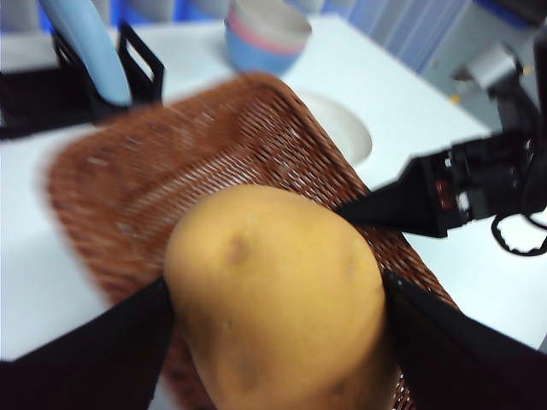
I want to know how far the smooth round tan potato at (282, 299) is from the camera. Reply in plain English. The picture puts the smooth round tan potato at (282, 299) at a depth of 0.095 metres.
